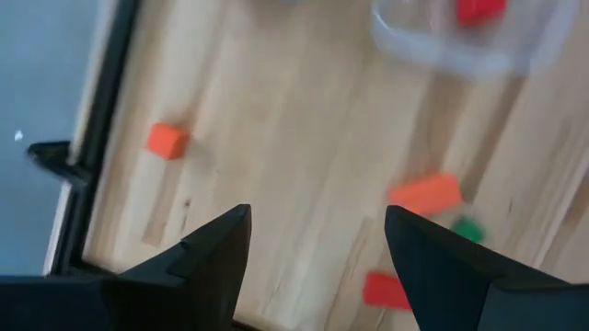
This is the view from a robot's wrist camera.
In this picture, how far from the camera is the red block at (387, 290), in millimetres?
322 mm.
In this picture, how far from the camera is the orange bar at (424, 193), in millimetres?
293 mm.
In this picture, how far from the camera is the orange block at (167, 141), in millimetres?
313 mm.
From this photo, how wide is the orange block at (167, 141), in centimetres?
4.0 cm.
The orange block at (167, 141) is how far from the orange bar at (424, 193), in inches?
10.6 in.
